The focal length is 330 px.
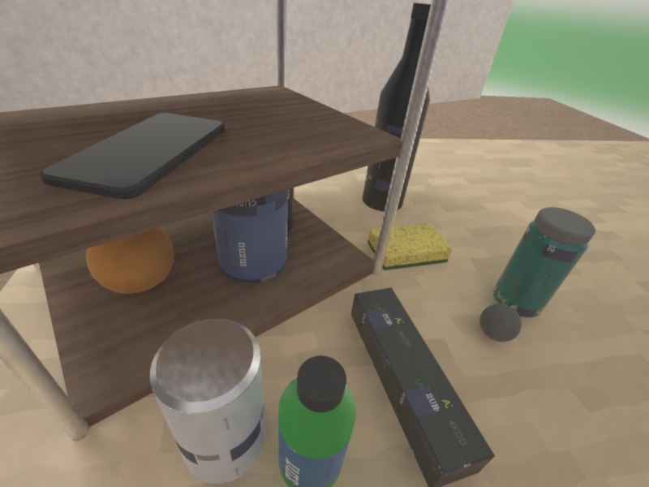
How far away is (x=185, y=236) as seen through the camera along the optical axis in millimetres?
470

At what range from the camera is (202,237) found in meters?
0.472

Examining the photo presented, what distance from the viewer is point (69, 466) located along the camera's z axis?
0.260 m

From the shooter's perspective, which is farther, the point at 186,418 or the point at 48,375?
the point at 48,375

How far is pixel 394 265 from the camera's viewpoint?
47.2 cm

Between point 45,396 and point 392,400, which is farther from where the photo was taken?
point 392,400

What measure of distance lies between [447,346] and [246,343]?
0.253 m

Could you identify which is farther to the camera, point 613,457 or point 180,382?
point 613,457

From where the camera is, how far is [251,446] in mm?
245

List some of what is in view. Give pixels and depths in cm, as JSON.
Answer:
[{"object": "box", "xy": [419, 391], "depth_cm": 29.2}, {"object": "bottle", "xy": [315, 424], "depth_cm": 20.2}, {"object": "jar", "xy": [543, 260], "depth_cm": 36.7}, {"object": "ball", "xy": [500, 322], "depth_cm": 36.5}]

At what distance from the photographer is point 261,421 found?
0.252 meters

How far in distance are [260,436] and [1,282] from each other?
180.5cm

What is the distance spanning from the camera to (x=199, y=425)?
0.641ft

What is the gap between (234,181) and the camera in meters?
0.254

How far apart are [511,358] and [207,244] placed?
1.313 feet

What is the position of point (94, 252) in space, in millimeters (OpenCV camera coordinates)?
(-231, 9, 336)

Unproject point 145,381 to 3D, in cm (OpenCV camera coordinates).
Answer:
(-16.2, 12.4, 30.2)

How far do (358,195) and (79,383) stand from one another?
49.1cm
